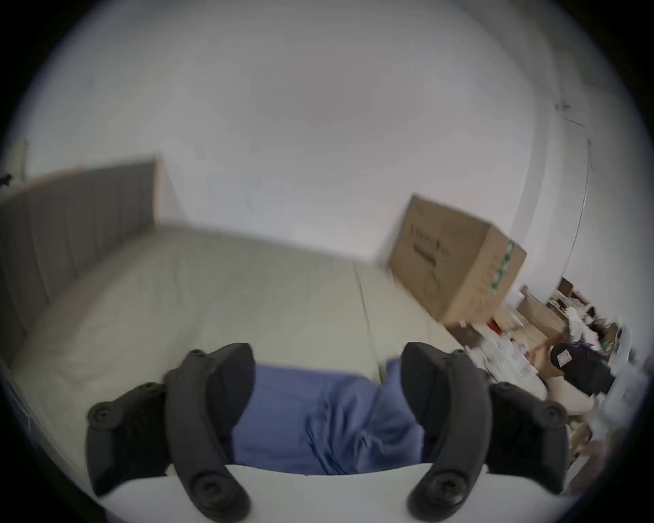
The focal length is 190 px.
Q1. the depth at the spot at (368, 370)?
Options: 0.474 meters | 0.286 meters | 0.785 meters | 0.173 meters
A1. 0.474 meters

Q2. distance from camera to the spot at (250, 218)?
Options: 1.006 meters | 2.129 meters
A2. 1.006 meters

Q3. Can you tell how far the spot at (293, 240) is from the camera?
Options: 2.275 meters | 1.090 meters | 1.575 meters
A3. 1.090 meters

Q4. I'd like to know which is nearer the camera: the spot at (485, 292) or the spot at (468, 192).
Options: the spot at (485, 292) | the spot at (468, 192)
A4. the spot at (485, 292)

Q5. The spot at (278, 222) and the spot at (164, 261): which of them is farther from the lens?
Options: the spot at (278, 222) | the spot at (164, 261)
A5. the spot at (278, 222)

